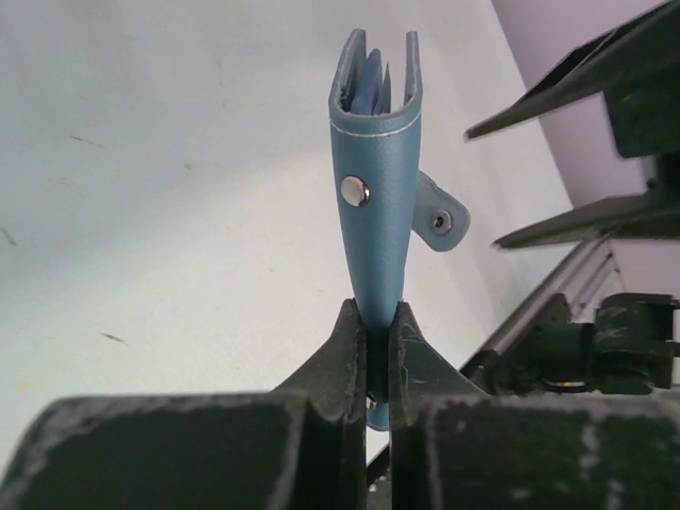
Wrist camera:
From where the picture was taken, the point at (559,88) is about 6.9in away.
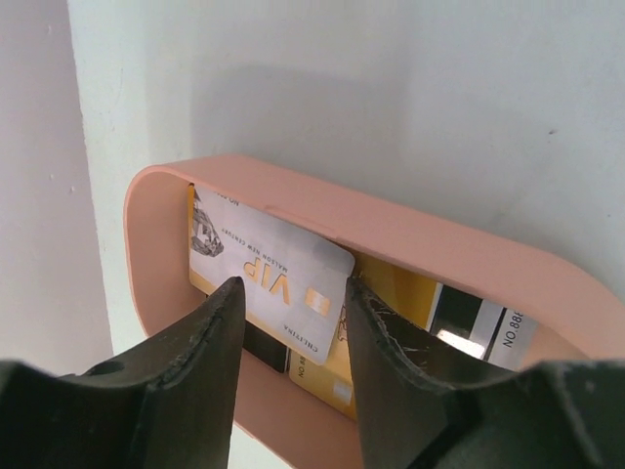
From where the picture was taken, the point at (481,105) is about 4.8in away.
